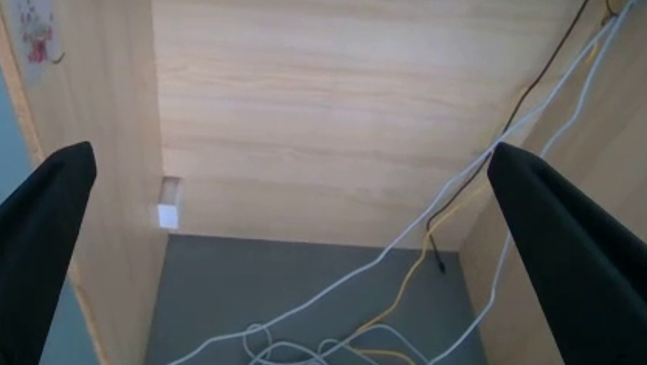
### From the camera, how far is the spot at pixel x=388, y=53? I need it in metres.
The spot at pixel x=388, y=53 sits about 0.894 m away.

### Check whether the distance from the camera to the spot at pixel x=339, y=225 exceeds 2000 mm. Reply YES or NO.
NO

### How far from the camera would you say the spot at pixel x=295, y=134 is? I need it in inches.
Roughly 39.5 in.

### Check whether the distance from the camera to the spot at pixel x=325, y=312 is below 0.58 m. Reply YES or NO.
NO

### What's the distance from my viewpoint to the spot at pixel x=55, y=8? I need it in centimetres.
Approximately 39.7 cm.

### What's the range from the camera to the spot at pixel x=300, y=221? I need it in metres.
It's roughly 1.190 m from the lens.

